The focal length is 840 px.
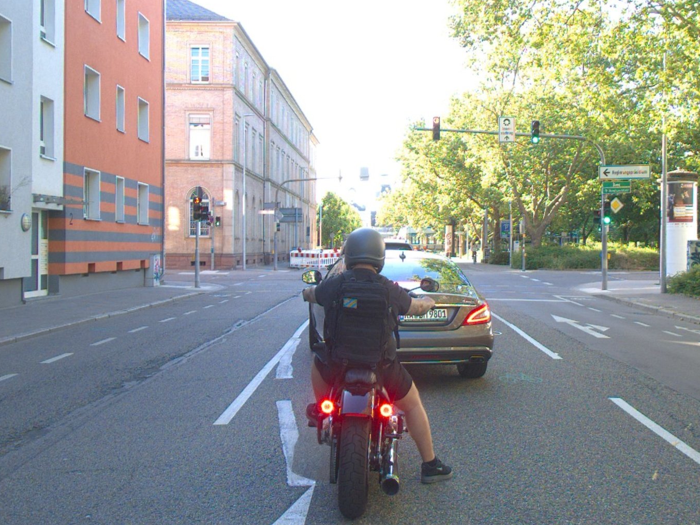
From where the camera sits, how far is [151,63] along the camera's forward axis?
29.9 meters

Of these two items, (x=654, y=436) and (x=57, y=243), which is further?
(x=57, y=243)

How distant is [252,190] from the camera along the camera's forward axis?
55548 millimetres

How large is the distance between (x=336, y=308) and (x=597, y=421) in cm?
334

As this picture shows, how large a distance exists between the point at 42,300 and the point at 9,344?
293 inches

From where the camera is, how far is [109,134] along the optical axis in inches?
1013

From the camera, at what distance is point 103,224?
2511 cm

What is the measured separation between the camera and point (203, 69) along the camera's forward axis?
55.4 meters

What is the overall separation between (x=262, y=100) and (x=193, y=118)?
1202cm

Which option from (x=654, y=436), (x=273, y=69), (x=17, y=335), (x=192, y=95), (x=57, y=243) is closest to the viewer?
(x=654, y=436)

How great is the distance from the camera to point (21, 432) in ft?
24.1

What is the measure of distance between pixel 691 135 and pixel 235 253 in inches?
1148

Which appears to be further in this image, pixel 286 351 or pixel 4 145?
pixel 4 145

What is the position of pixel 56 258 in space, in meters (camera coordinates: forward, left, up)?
(22.40, 7.66, 0.10)

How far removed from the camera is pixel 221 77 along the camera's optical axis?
4853cm

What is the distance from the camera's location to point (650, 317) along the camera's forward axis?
19006 mm

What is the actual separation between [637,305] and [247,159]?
116 ft

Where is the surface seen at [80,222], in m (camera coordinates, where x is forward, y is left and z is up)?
(23.37, 7.34, 1.04)

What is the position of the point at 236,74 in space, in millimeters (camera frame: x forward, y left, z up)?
(50035, 6719, 10651)

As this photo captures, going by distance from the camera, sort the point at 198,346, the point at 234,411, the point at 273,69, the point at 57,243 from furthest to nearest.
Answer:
the point at 273,69 → the point at 57,243 → the point at 198,346 → the point at 234,411

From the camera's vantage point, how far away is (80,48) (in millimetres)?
23221

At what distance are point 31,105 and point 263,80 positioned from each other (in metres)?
40.5

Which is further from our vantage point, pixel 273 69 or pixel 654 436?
pixel 273 69
